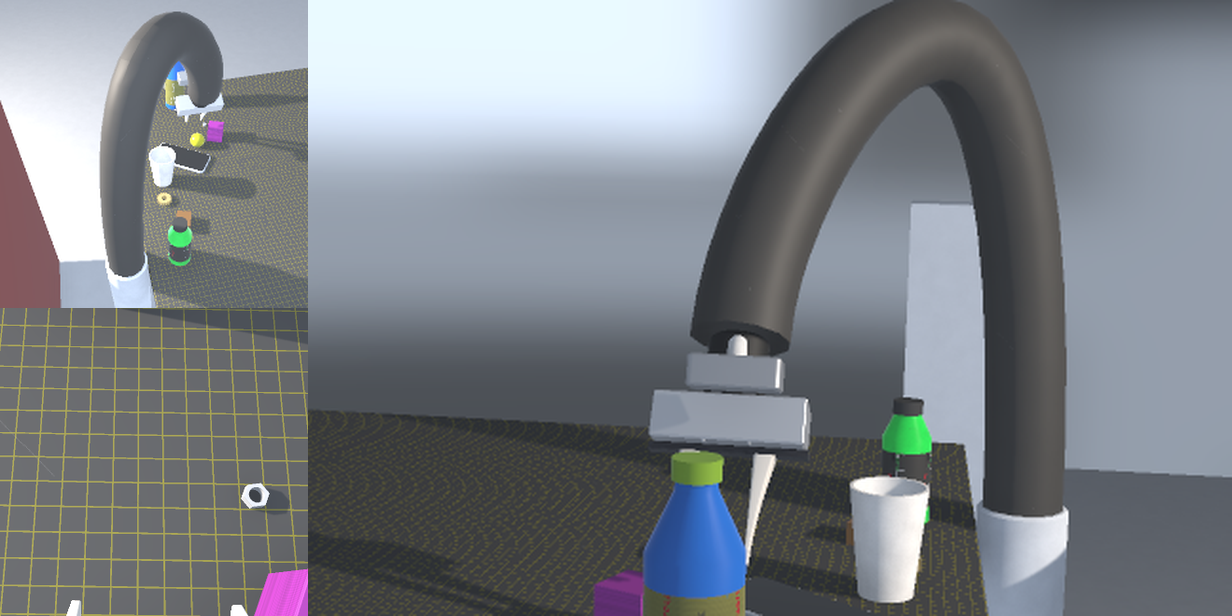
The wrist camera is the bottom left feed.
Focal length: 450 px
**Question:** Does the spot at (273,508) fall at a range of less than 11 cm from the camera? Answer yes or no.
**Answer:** no

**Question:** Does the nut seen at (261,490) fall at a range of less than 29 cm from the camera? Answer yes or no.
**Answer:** yes

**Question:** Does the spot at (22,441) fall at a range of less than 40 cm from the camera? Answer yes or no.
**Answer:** yes

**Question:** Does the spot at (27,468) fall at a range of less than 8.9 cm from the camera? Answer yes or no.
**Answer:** no

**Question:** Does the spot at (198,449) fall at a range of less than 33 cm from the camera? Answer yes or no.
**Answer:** yes

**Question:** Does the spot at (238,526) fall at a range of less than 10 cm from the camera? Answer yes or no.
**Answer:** no

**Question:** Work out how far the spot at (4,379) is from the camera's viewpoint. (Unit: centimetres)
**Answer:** 20.5 cm

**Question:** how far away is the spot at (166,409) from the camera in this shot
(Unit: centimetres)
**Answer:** 20.7 cm

